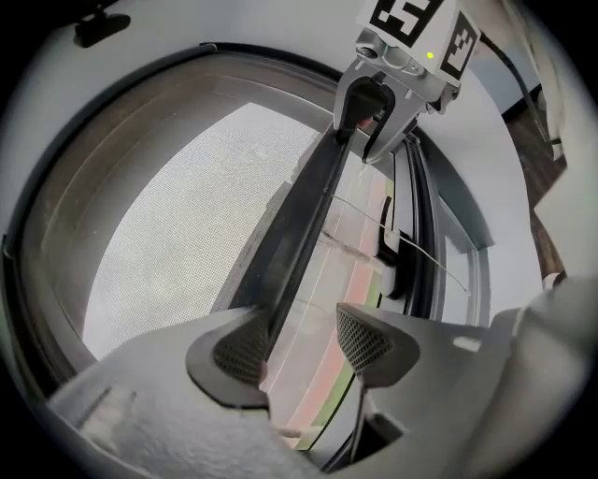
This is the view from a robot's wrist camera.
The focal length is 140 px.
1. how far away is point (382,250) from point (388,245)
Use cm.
3.2 cm.
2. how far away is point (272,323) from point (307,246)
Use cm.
7.3 cm.
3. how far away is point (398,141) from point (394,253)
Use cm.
15.9 cm.
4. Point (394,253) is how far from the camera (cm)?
19.9 cm.
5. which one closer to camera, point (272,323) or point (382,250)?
Point (272,323).
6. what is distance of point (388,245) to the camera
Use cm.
21.6 cm.
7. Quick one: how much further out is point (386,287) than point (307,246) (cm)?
6.5 cm.
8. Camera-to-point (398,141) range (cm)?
11.7 cm.
